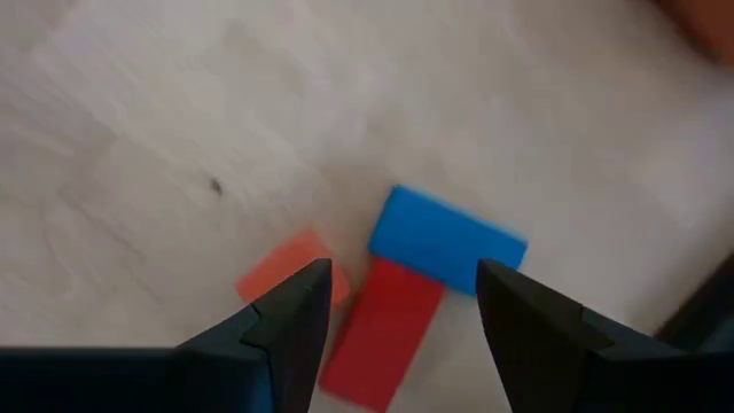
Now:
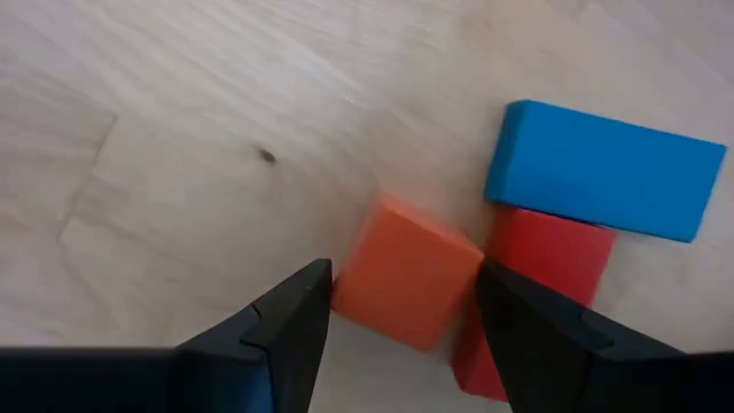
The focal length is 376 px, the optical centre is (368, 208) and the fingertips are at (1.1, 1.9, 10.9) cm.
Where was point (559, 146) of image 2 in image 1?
[415, 221]
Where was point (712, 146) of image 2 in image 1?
[515, 241]
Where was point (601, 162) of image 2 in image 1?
[442, 237]
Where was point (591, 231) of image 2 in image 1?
[428, 283]
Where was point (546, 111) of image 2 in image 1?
[410, 196]
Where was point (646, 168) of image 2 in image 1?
[469, 246]
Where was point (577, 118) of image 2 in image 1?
[431, 206]
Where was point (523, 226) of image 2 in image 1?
[384, 272]
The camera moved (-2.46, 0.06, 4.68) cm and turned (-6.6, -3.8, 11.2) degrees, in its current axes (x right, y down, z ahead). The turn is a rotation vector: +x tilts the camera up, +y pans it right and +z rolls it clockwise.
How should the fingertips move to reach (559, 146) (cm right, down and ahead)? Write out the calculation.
Same point in image 1: (415, 221)
Lens distortion: small
Without the rotation = (415, 221) rotated by (6.6, 3.8, -11.2) degrees = (438, 166)
Shift in x = 438 - 559 = -121 px
Pixels from centre = 438 - 368 = 70 px
Depth = (focal length × move right - pixels from centre × move ahead) / shift = (376 × (-2.46) - 70 × 4.68) / (-121) = (-924.96 - 327.6) / (-121) = -1252.56 / (-121) = 10.4 cm
Right of the camera = (x - centre x) × depth / focal length = (559 - 368) × 10.4 / 376 = 5.3 cm
Down from the camera = (y - centre y) × depth / focal length = (146 - 208) × 10.4 / 376 = -1.7 cm
From the fingertips = (right, down, depth) - fingertips = (5.3, -1.7, 10.4) - (1.1, 1.9, 10.9) = (4.2, -3.6, -0.5) cm
Between the fingers? no
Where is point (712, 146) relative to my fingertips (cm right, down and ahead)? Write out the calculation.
Same point in image 1: (515, 241)
Lens distortion: small
Without the rotation = (515, 241) rotated by (6.6, 3.8, -11.2) degrees = (544, 166)
Shift in x = 544 - 712 = -168 px
Pixels from centre = 544 - 368 = 176 px
Depth = (focal length × move right - pixels from centre × move ahead) / shift = (376 × (-2.46) - 176 × 4.68) / (-168) = (-924.96 - 823.68) / (-168) = -1748.64 / (-168) = 10.4 cm
Right of the camera ≈ 9.7 cm
Down from the camera ≈ -1.7 cm
From the fingertips = (right, down, depth) - fingertips = (9.7, -1.7, 10.4) - (1.1, 1.9, 10.9) = (8.6, -3.6, -0.5) cm
Between the fingers? no
